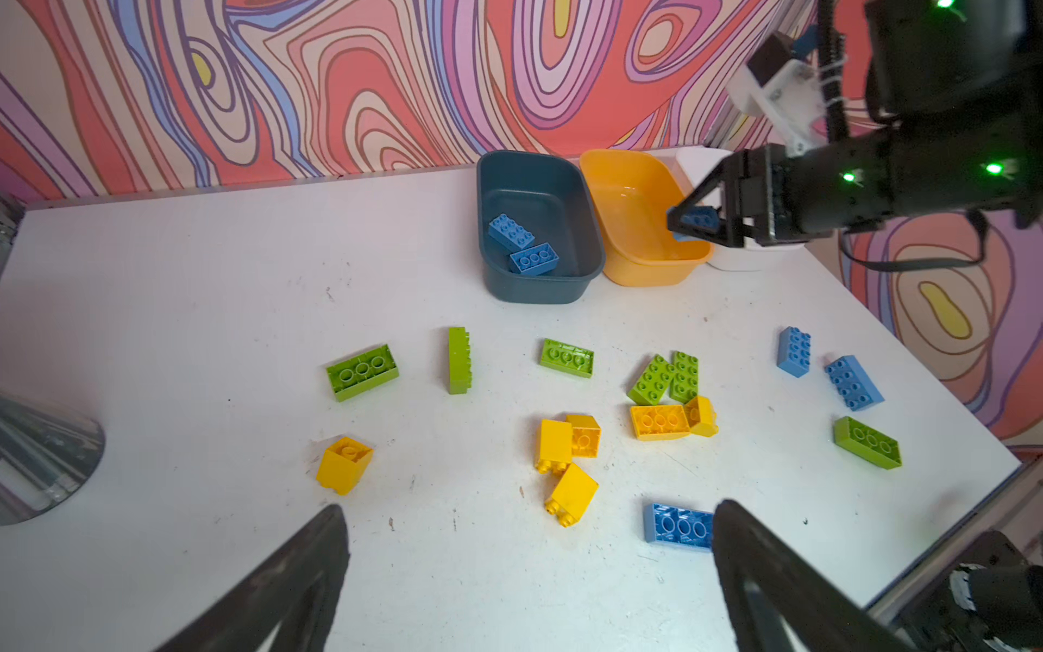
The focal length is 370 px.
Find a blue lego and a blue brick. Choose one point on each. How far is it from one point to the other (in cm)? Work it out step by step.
Blue lego: pixel (795, 343), depth ~ 51.1 cm
Blue brick: pixel (853, 383), depth ~ 48.7 cm
Gap in the image plane ~ 7.8 cm
Depth gap = 51.1 - 48.7 = 2.4 cm
Straight-line distance = sqrt(gap in the image plane**2 + depth gap**2) = sqrt(7.8**2 + 2.4**2) = 8.2 cm
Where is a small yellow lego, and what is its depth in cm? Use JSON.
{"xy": [570, 499], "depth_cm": 33.9}
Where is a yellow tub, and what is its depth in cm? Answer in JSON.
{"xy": [632, 184], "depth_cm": 66.4}
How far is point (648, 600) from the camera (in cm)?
33.3
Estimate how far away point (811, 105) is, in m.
0.27
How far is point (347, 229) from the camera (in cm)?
51.0
